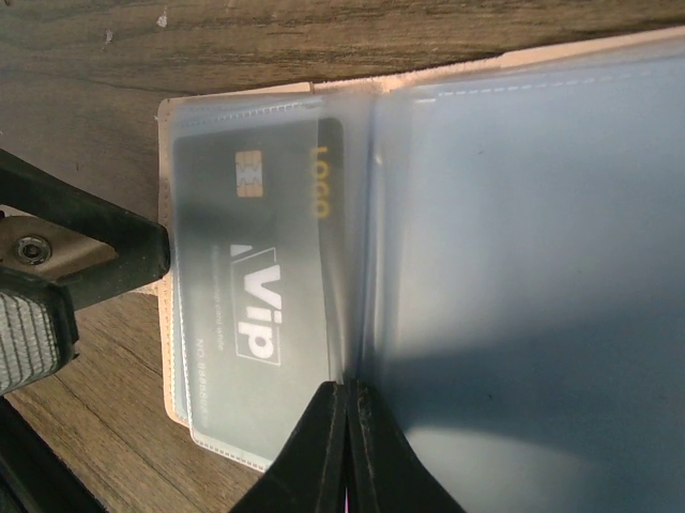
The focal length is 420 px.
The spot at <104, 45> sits 15 cm from the camera.
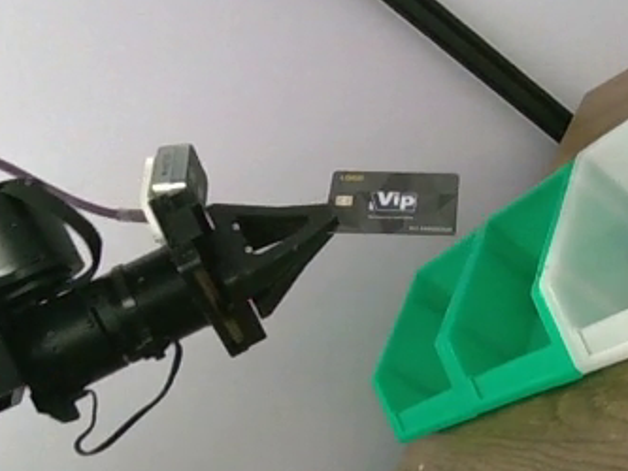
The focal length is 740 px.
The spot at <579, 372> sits 48 cm from the camera.
